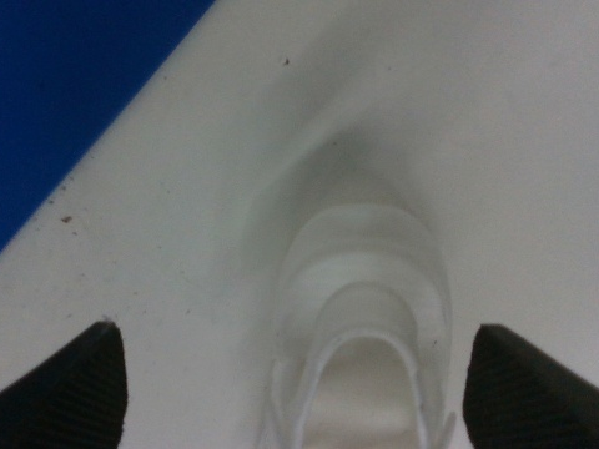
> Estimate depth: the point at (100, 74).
15.2 cm
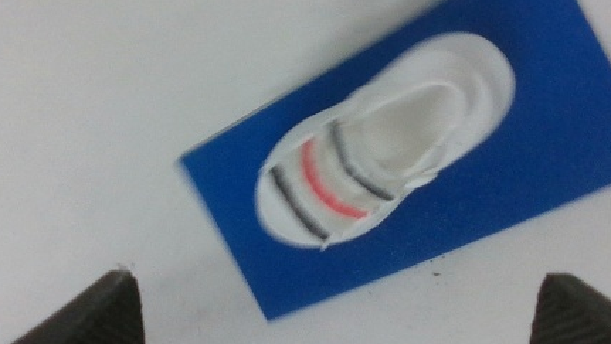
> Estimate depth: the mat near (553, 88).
25.7 cm
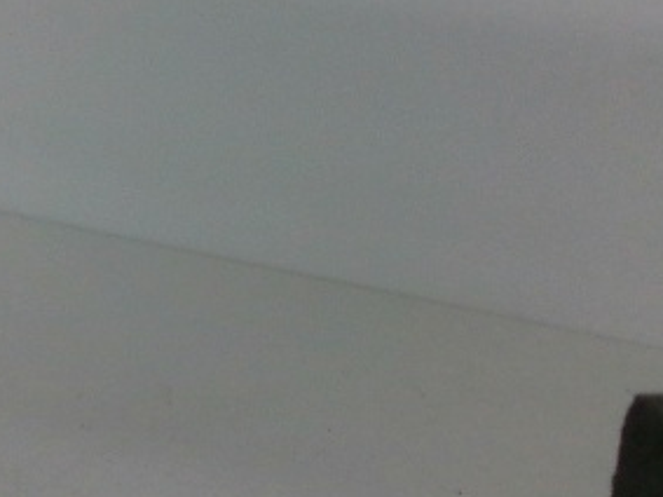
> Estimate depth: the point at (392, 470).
50.1 cm
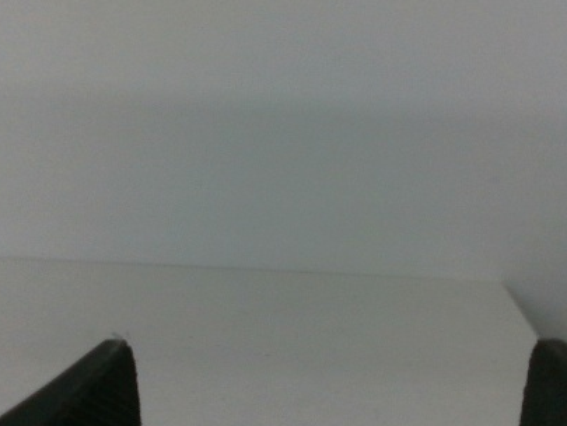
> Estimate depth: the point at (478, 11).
58.2 cm
